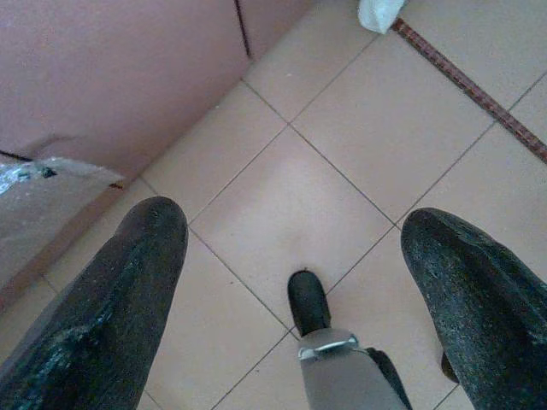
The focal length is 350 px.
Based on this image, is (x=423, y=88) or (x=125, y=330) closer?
(x=125, y=330)

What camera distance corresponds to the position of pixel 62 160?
0.48 metres

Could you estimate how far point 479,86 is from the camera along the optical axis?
0.68m

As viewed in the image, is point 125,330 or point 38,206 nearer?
point 125,330

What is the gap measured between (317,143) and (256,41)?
0.23m

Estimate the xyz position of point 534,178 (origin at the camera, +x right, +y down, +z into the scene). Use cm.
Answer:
(51.2, -5.0, 67.0)

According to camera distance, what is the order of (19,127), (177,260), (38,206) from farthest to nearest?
(38,206), (19,127), (177,260)

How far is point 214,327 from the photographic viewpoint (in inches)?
27.53

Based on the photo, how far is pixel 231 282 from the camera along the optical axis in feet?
2.32

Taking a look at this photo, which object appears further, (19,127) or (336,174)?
(336,174)

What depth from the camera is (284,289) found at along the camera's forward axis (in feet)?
2.29

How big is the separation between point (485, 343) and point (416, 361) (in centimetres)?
69.6

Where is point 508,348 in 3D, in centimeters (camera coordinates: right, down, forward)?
(4.2, 2.6, 6.1)

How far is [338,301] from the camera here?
684 mm

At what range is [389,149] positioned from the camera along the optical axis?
69.6cm

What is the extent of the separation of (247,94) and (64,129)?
381 mm

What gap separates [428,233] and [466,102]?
72.4 cm

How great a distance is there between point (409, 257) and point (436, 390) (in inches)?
27.48

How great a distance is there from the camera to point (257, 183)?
2.350 ft

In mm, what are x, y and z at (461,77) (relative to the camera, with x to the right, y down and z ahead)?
(376, -256, 689)

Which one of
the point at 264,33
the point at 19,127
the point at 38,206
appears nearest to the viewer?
the point at 19,127

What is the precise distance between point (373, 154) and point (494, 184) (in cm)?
24.5

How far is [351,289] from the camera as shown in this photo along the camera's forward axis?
0.68 meters
